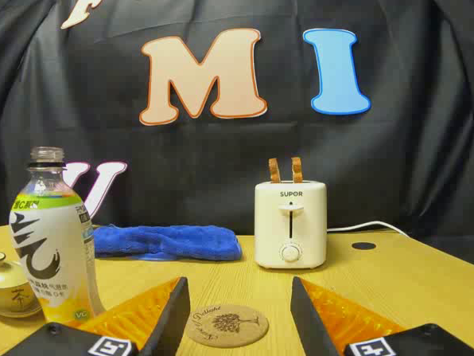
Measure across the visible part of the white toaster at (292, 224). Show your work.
True span ≈ 12.2 cm
Endpoints: (254, 224), (326, 224)
Apparent span = 326 − 254 = 72 px
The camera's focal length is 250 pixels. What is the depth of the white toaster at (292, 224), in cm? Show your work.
Depth = focal length × true span / apparent span = 250 × 12.2 / 72 = 42.4 cm
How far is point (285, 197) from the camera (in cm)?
41.1
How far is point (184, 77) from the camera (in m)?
0.719
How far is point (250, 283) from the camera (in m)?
0.375
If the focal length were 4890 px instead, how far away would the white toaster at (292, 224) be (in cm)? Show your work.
Depth = focal length × true span / apparent span = 4890 × 12.2 / 72 = 828.6 cm
